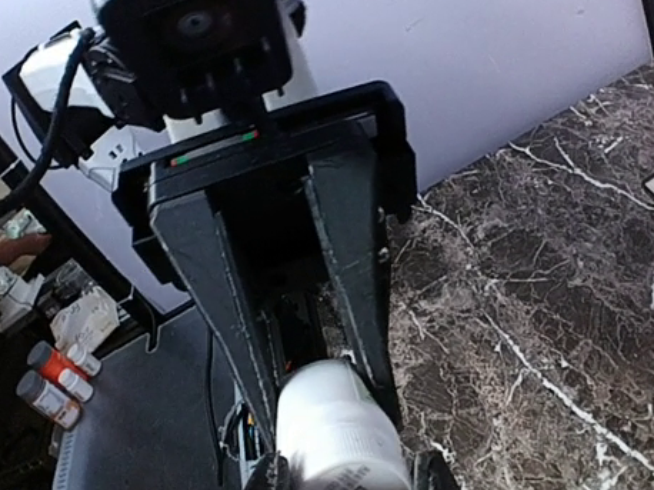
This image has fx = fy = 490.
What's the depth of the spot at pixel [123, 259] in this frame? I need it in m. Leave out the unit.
0.745

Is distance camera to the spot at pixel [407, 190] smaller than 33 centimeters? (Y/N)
Y

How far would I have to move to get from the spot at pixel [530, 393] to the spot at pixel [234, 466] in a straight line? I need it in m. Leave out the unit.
0.325

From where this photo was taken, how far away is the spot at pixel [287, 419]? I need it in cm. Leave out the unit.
10.7

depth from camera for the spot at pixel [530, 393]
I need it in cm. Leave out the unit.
40.2

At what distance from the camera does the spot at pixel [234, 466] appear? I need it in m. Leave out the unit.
0.506

